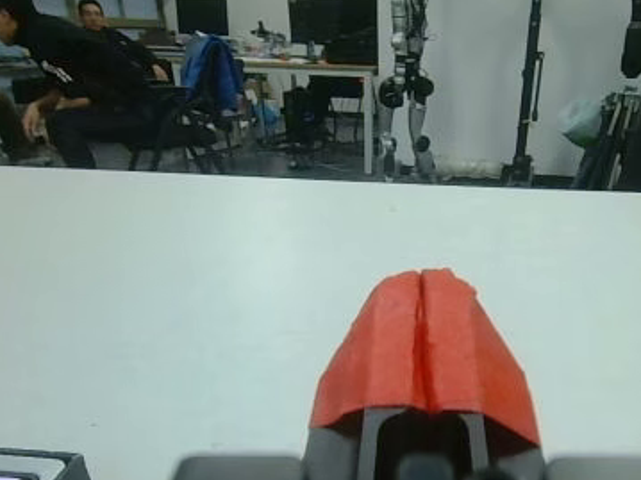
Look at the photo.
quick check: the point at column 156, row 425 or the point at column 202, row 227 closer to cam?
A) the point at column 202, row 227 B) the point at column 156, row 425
B
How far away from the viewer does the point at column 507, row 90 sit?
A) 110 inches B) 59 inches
A
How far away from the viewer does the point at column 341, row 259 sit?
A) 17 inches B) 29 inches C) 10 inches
A
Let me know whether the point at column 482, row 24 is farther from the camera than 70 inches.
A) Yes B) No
A
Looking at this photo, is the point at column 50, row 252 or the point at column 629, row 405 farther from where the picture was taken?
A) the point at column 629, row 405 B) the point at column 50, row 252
B
